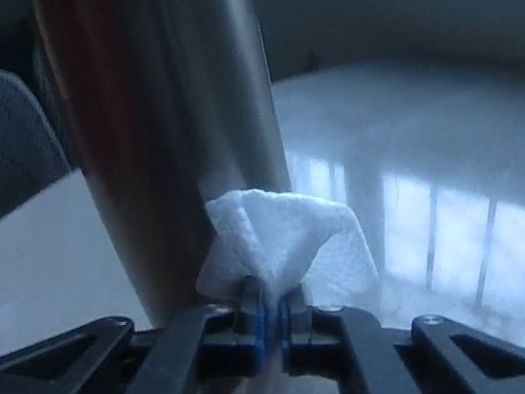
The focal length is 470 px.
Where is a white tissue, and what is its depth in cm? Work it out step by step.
Location: (288, 241)
Endpoints: (285, 293), (297, 194)
Apparent size = √((297 - 285)² + (293 - 194)²) = 100 px
Physical size ≈ 2.9 cm
Distance from the camera = focal length · physical size / apparent size = 470 · 2.9 / 100 = 13.6 cm
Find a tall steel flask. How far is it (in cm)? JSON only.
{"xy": [146, 40], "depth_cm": 11.4}
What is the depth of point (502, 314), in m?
0.243
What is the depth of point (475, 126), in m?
0.471
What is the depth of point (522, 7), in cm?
61.1
